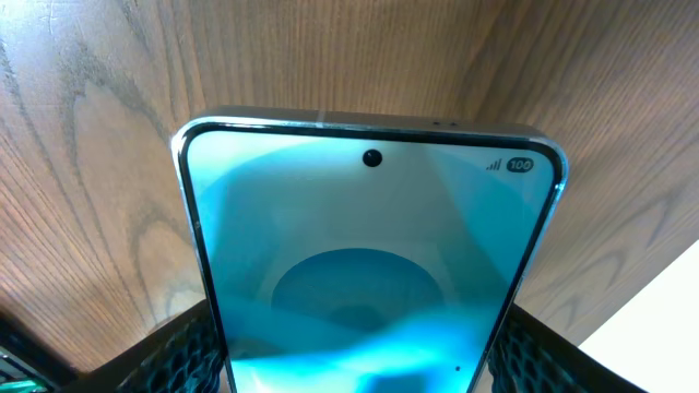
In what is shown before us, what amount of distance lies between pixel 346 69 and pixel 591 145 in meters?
0.209

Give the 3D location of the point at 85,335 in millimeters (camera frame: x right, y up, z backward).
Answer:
(-278, -145, -366)

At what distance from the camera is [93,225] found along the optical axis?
263mm

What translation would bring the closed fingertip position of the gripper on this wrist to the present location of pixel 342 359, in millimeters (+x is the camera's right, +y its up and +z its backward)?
(-2, -10, 1)

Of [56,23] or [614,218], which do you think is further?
[614,218]

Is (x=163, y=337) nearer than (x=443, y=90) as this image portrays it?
Yes

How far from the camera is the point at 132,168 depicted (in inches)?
9.21

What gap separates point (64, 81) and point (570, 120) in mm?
323

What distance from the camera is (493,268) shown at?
0.255 ft

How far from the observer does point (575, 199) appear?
322mm

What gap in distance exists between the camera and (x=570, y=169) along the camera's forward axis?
295 mm

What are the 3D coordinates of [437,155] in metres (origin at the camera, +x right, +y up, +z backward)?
(0.016, 0.008, -0.066)

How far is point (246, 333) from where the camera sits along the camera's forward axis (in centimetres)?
9.0

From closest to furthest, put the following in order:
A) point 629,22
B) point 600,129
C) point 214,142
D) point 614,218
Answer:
point 214,142 < point 629,22 < point 600,129 < point 614,218

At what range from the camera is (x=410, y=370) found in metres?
0.096

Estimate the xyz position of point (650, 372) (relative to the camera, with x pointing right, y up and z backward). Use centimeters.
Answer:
(40.9, -24.1, -48.2)

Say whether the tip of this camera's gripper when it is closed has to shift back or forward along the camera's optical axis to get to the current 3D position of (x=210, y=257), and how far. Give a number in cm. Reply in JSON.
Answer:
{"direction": "back", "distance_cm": 1.7}

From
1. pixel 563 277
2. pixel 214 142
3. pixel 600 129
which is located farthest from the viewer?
pixel 563 277

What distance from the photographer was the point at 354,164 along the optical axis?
6.7 cm

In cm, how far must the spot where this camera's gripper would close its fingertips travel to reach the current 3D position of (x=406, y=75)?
16.5

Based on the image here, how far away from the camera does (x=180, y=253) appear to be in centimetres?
29.9

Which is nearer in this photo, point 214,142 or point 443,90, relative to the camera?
point 214,142

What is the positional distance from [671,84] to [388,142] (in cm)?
29.6

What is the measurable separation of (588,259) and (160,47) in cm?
45.4

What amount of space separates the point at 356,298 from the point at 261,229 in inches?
1.09

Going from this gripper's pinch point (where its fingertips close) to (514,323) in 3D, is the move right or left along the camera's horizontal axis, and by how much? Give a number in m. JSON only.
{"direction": "right", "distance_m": 0.038}

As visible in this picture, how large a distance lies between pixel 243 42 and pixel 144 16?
0.156 ft
